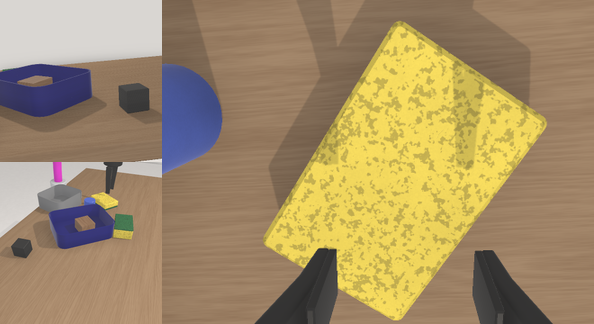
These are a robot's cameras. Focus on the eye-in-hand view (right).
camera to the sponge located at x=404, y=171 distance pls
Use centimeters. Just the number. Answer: 16.6
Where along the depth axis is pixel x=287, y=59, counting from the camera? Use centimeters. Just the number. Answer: 18.5
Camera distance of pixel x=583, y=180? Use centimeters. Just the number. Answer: 18.8
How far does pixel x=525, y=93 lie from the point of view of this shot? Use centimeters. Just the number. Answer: 18.0
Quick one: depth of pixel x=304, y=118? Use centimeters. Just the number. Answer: 19.2
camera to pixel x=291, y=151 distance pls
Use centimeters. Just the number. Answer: 19.6
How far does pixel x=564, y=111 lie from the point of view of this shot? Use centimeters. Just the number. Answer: 18.1
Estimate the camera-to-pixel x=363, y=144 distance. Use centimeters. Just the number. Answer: 16.4
